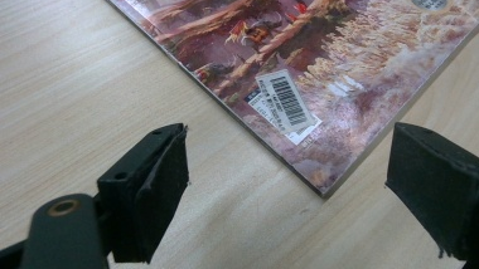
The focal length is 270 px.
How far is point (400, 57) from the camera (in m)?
0.167
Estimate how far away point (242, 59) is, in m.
0.168
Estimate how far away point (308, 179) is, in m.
0.131
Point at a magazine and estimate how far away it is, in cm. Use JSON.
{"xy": [314, 45], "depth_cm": 17.2}
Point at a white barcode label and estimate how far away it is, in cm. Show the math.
Location: (291, 117)
Edge pixels: (268, 107), (299, 95)
Size in the image = √((299 − 268)² + (107 − 95)²) = 33 px
True size ≈ 1.9 cm
Distance from the camera = focal length × true size ÷ size in the image = 270 × 1.9 ÷ 33 = 15.5 cm
